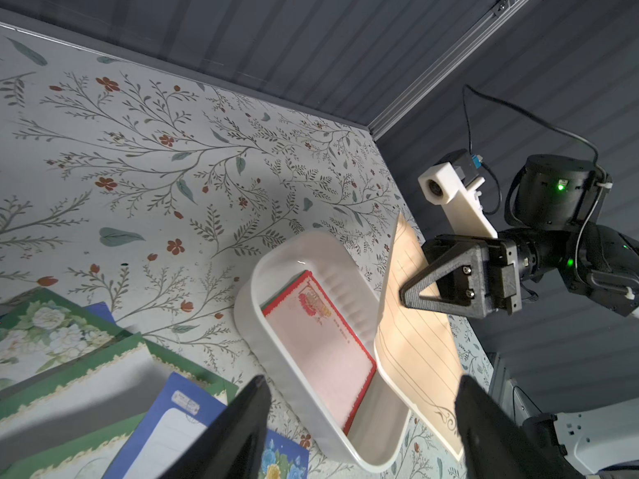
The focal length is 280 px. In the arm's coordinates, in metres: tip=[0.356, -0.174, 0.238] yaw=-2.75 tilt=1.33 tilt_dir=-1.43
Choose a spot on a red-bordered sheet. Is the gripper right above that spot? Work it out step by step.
Red-bordered sheet: at (321, 348)
Spot straight below the gripper: (167, 451)
Offset right in the image ~ 0.142 m
Offset up in the image ~ 0.113 m
Image right, in the arm's axes = (cos(yaw), sin(yaw)) = (cos(-2.75), sin(-2.75)) = (-0.924, -0.382)
Image up, in the arm's axes = (-sin(yaw), cos(yaw)) = (0.382, -0.924)
Move = offset right * image right + offset up * image up = 0.142 * (-0.924, -0.382) + 0.113 * (0.382, -0.924) = (-0.088, -0.159) m
Target = tip + move = (0.356, -0.174) + (-0.088, -0.159) = (0.268, -0.333) m
Distance to move = sqrt((-0.088)**2 + (-0.159)**2) = 0.182 m
Lined up (within 0.02 m)? 0.182 >= 0.02, so no
